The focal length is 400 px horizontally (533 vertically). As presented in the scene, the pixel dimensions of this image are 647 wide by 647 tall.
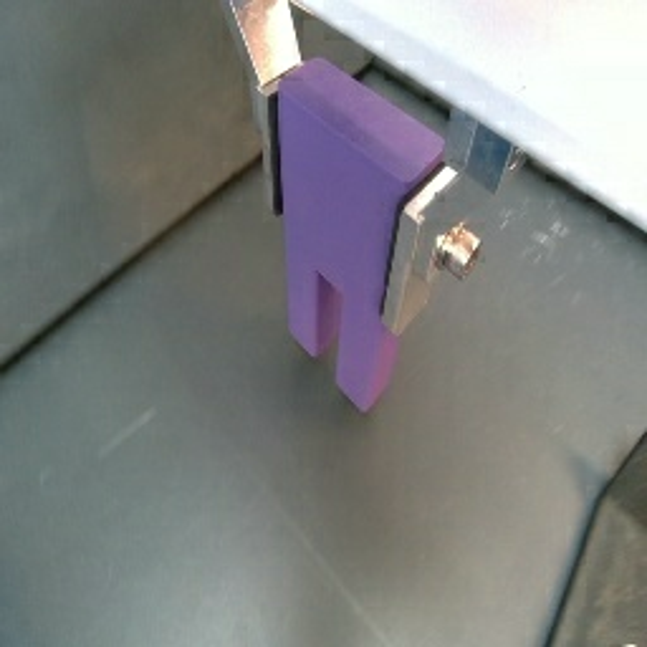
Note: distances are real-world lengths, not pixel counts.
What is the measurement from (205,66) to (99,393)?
0.165 meters

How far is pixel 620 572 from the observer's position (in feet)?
0.538

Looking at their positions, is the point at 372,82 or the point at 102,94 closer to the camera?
the point at 102,94

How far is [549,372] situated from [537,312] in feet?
0.102

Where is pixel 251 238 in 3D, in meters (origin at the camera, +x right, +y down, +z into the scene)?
(-0.041, -0.042, 0.254)

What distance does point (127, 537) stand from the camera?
0.568 feet

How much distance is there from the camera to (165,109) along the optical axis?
241mm

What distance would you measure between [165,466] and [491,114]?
0.174 meters

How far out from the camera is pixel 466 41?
7.1 centimetres

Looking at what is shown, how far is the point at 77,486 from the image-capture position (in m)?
0.182

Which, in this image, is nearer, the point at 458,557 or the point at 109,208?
the point at 458,557

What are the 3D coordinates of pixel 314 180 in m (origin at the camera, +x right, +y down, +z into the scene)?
(0.000, -0.039, 0.142)

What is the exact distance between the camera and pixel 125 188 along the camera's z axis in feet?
0.757

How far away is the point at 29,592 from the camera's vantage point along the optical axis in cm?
16.3

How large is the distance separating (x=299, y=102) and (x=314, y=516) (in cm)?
13.0

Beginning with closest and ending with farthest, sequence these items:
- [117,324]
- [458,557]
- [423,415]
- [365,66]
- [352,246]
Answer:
[352,246] → [458,557] → [423,415] → [117,324] → [365,66]

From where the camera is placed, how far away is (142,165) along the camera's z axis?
23.6cm

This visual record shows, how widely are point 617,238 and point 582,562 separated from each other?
0.572ft

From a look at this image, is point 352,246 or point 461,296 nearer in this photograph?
point 352,246

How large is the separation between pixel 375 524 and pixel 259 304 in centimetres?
11.0

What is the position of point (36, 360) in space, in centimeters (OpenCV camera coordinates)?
(-15.1, 1.4, 21.1)

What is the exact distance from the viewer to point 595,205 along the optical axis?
27.3 cm

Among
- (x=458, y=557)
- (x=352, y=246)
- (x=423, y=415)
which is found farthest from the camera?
(x=423, y=415)
